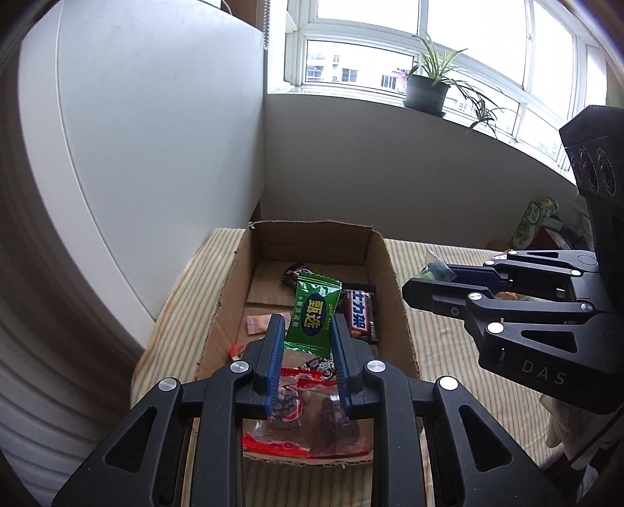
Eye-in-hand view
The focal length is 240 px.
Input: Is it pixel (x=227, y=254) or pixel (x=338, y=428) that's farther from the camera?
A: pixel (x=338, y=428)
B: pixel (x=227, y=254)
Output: B
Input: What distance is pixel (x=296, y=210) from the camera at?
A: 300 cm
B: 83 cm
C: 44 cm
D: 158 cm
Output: B
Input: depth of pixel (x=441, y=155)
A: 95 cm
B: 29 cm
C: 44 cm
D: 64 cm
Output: D
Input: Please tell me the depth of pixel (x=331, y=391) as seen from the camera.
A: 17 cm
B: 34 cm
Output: A
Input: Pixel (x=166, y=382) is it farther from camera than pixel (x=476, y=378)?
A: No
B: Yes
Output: A
